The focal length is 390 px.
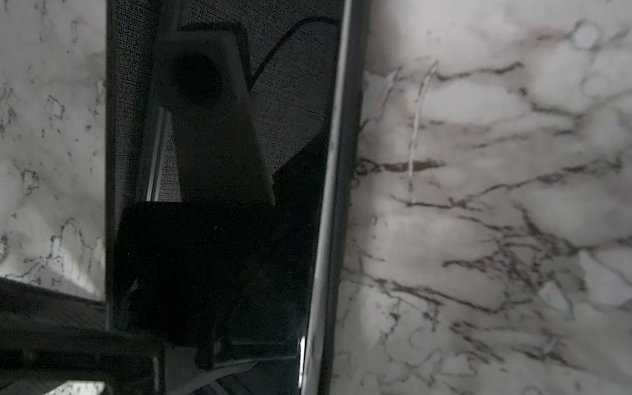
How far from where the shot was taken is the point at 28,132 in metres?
0.136

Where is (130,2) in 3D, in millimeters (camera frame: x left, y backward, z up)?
(52, -110, 50)

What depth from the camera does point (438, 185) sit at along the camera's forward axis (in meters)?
0.092

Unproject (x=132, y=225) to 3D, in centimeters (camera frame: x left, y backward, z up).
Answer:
(5.6, -11.3, -0.8)

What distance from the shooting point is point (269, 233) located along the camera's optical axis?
9.7cm

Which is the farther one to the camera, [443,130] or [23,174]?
[23,174]

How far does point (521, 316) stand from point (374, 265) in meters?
0.034

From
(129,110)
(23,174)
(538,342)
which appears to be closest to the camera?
(538,342)

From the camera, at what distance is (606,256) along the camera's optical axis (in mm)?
82

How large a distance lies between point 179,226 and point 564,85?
0.096m

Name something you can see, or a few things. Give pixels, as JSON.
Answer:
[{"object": "phone", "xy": [231, 266]}]

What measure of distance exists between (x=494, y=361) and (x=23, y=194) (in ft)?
0.534

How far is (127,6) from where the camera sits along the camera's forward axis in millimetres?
110

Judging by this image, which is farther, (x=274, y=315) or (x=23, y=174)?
(x=23, y=174)

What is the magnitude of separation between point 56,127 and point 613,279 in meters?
0.163

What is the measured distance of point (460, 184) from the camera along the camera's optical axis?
0.091 m

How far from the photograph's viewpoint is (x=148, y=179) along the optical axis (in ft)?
0.377

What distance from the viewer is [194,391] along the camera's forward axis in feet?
0.364
